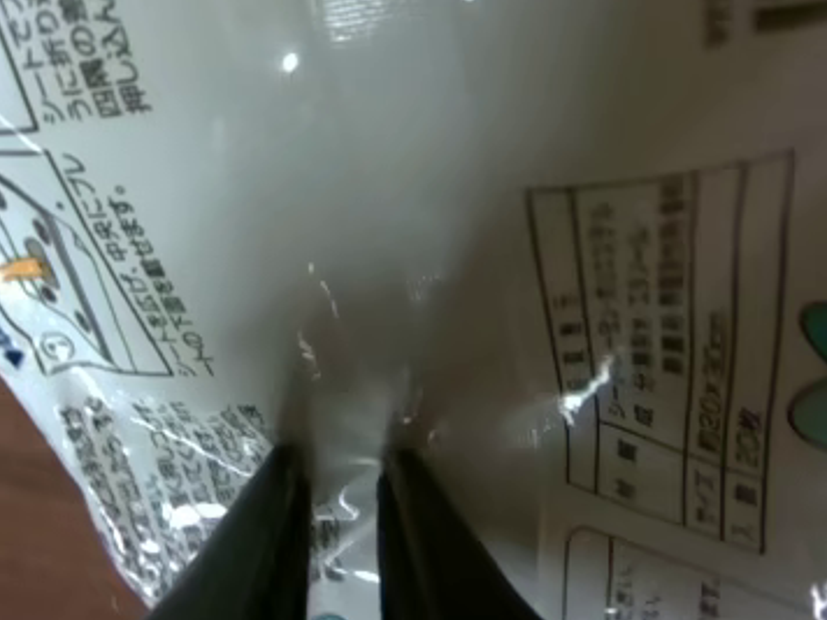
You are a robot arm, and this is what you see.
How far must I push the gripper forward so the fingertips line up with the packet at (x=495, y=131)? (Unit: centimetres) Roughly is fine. 1
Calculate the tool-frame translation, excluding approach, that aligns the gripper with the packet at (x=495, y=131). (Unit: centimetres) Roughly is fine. 2 to the right, 4 up
